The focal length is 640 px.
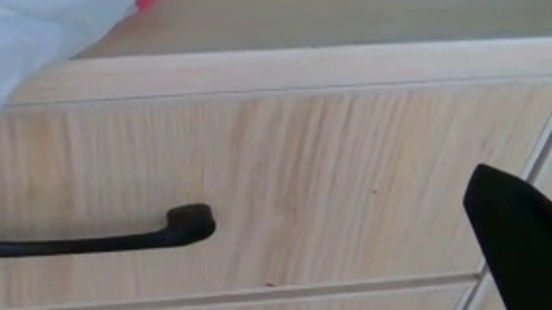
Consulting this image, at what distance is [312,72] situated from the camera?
0.24 meters

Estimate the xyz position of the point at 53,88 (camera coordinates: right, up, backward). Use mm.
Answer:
(-79, 24, -220)

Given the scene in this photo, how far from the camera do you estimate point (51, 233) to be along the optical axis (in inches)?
10.45

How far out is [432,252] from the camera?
0.33 meters

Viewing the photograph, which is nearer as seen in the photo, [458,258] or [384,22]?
[384,22]

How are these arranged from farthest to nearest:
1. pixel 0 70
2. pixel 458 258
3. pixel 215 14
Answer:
1. pixel 458 258
2. pixel 215 14
3. pixel 0 70

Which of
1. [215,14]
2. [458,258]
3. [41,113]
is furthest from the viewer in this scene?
[458,258]

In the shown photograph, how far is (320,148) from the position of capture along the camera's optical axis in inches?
10.62

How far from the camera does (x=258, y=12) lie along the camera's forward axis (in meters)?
0.27

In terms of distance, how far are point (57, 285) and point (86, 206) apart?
0.05 meters

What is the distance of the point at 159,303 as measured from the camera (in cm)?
31.2

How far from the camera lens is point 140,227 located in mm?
274

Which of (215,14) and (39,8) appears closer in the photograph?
(39,8)

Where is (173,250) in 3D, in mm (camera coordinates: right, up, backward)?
(-48, -44, -289)

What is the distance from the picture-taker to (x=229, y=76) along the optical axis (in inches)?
9.22

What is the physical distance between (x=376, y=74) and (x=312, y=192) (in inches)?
2.44

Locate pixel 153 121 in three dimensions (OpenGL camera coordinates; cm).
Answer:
(-4.7, 1.3, -24.0)

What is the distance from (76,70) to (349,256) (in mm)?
167

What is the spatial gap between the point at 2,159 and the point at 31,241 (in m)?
0.05

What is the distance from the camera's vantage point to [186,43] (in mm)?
236

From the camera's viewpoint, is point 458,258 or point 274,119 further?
point 458,258

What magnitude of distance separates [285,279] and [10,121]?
15.9 centimetres

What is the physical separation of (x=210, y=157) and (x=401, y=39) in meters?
0.09
